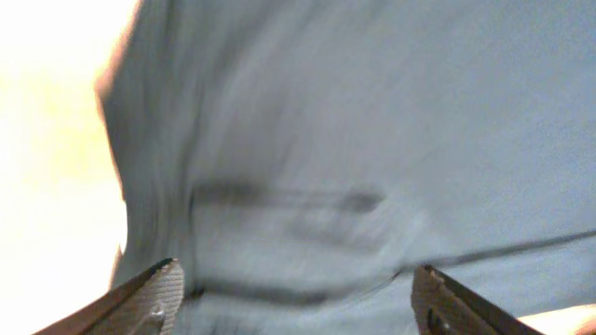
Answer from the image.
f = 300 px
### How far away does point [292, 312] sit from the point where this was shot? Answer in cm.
27.6

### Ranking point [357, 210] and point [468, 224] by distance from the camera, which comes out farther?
point [468, 224]

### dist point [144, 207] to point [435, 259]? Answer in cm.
26.7

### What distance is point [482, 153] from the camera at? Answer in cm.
26.9

